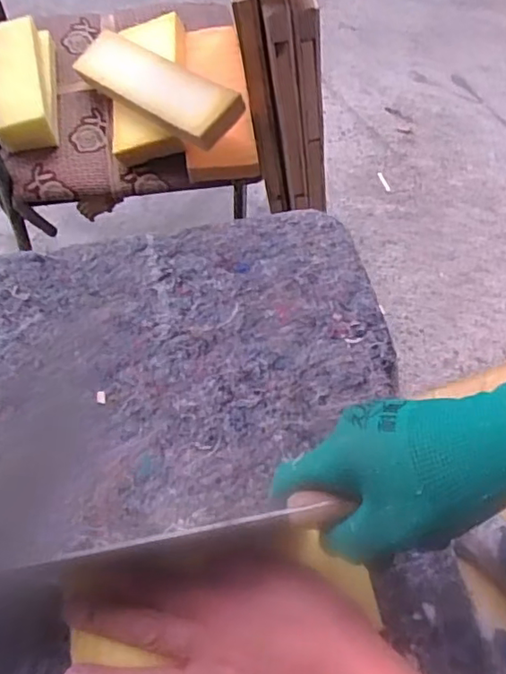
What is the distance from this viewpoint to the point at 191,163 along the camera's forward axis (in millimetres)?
841

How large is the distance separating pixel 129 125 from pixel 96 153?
0.085 metres

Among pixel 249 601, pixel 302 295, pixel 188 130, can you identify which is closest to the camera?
pixel 249 601

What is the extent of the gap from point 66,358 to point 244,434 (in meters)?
0.166

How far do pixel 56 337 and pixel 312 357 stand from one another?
0.739 ft

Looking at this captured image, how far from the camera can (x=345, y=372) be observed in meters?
0.522

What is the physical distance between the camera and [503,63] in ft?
5.325

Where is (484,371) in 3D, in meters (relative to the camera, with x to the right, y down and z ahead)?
(0.474, 0.069, 1.202)

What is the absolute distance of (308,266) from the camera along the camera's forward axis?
1.861ft

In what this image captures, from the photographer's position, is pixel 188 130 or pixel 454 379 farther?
pixel 454 379

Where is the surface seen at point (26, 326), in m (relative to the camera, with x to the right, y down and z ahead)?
(-0.199, -0.010, 0.520)

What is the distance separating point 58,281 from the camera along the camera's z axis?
543 millimetres

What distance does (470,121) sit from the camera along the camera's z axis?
1.540m

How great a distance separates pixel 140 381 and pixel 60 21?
863 mm

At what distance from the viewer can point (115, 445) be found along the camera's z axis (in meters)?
0.478

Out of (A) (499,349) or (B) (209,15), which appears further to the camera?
(A) (499,349)

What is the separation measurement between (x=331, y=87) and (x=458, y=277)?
67.5cm

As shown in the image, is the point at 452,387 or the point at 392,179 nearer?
the point at 452,387

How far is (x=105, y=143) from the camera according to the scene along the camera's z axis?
2.935 feet

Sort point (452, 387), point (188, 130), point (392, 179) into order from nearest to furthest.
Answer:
point (188, 130) → point (452, 387) → point (392, 179)

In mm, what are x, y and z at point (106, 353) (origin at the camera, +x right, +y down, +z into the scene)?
(-128, 14, 514)

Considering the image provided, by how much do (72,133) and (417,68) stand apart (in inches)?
45.38

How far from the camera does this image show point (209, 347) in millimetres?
525
